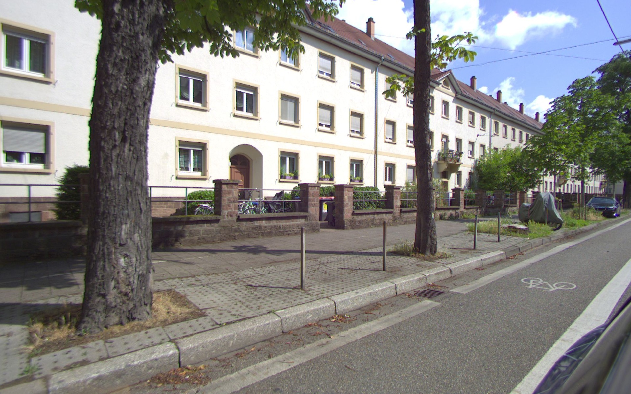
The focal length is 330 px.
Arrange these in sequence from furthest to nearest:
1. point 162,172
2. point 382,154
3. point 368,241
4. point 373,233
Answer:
point 382,154 → point 162,172 → point 373,233 → point 368,241

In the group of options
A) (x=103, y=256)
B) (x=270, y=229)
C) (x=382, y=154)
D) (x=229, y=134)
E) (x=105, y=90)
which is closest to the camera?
(x=105, y=90)

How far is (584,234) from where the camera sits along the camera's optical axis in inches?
504

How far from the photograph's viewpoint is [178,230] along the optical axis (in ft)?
26.0

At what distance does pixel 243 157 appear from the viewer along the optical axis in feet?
57.3

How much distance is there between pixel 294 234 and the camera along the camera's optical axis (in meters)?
10.1

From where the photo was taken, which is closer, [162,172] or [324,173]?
[162,172]

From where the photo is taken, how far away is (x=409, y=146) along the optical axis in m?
25.1

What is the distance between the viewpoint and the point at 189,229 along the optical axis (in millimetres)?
8105

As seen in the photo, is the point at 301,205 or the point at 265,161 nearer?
the point at 301,205

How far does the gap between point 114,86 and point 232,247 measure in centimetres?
520

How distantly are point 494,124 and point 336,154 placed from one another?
24642 millimetres

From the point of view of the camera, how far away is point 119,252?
7.02 meters

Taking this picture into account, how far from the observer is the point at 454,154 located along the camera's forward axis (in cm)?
2949

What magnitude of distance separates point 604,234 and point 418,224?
403 inches

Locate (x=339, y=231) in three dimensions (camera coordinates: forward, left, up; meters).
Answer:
(10.93, -0.94, -1.23)

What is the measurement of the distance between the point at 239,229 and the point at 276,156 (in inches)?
337

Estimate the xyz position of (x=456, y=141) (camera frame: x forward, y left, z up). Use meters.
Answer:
(30.11, -13.42, 4.62)

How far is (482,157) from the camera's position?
1306 inches

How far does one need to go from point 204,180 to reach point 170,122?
2.75 meters

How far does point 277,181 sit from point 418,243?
1054cm

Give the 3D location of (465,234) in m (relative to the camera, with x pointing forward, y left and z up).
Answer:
(10.81, -5.13, -1.33)
